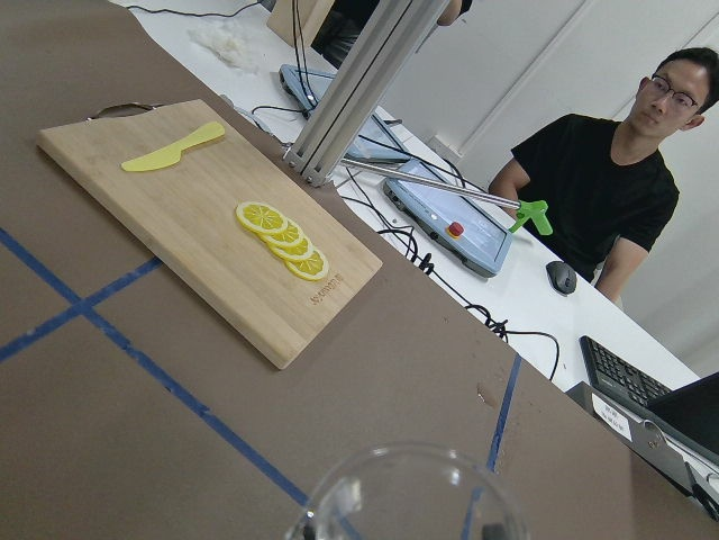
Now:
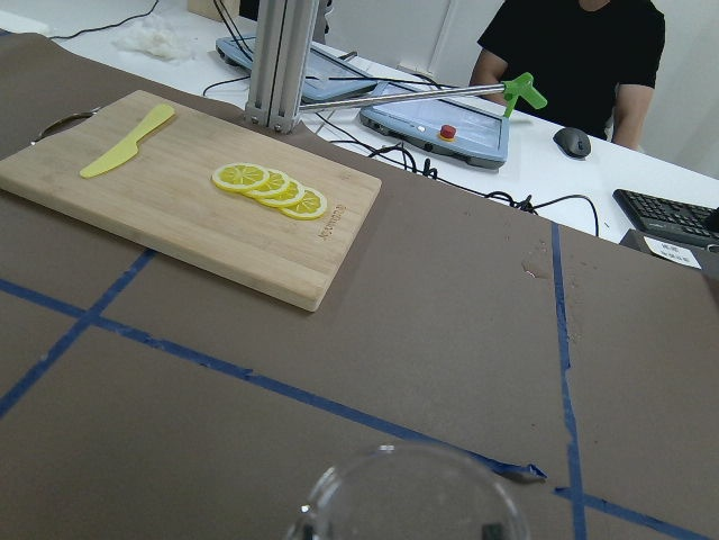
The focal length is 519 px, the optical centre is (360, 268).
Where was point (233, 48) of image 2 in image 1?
[294, 78]
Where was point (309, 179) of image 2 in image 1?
[320, 240]
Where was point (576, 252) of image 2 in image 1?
[528, 390]
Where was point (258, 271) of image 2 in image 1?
[246, 316]
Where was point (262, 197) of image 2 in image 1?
[273, 245]
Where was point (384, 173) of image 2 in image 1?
[387, 256]
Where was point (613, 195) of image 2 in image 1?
[580, 340]
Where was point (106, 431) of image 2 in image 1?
[61, 423]
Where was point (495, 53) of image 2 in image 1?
[523, 166]
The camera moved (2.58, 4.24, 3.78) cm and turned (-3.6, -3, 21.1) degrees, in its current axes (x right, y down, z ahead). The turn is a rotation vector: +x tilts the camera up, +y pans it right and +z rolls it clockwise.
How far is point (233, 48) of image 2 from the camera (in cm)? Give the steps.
In image 1: (294, 78)
Lens distortion: small
Corrected for the turn = (294, 78) rotated by (3.6, 3, -21.1) degrees = (249, 75)
Parallax in y = 75 − 48 = 27 px
Pixels from centre = 75 − 268 = -193 px
Depth = (focal length × move down − pixels from centre × move ahead) / parallax = (519 × 4.24 − (-193) × 3.78) / 27 = (2200.56 − (-729.54)) / 27 = 2930.1 / 27 = 108.5 cm
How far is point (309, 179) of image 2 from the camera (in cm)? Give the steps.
In image 1: (320, 240)
Lens distortion: small
Corrected for the turn = (320, 240) rotated by (3.6, 3, -21.1) degrees = (333, 219)
Parallax in y = 219 − 179 = 40 px
Pixels from centre = 219 − 268 = -49 px
Depth = (focal length × move down − pixels from centre × move ahead) / parallax = (519 × 4.24 − (-49) × 3.78) / 40 = (2200.56 − (-185.22)) / 40 = 2385.78 / 40 = 59.6 cm
